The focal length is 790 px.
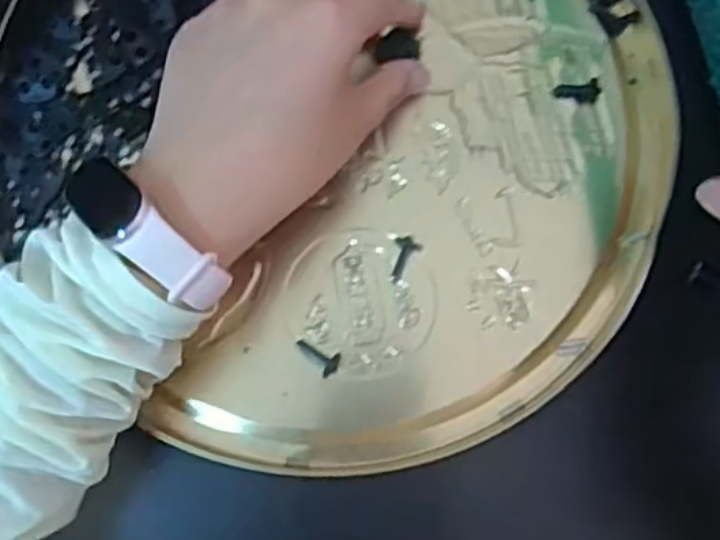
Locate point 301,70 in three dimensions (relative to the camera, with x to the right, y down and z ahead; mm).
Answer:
(-21, -71, 279)

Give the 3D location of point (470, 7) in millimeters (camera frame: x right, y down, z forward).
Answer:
(50, -123, 368)

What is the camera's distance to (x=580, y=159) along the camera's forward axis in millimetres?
355

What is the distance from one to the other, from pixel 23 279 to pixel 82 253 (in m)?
0.021

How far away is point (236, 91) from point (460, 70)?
0.130 m

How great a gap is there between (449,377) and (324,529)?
0.346 ft

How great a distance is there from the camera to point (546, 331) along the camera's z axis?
34.0 cm

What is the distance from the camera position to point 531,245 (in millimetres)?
347

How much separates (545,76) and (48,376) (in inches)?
9.76

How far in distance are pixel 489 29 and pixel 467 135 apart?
0.176ft

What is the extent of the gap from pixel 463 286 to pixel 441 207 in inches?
1.43

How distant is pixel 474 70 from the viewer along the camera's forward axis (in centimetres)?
36.2

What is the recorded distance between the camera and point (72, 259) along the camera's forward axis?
0.257 metres

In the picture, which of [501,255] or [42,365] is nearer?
[42,365]

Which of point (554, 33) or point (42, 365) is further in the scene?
point (554, 33)

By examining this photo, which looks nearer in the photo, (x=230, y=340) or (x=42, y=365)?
(x=42, y=365)

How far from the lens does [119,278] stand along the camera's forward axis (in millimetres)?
255

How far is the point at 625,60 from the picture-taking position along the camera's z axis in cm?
36.7

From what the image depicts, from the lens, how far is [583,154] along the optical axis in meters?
0.356

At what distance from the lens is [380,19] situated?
31.1 cm

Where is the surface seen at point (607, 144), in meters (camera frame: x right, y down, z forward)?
(0.110, -0.056, 0.358)
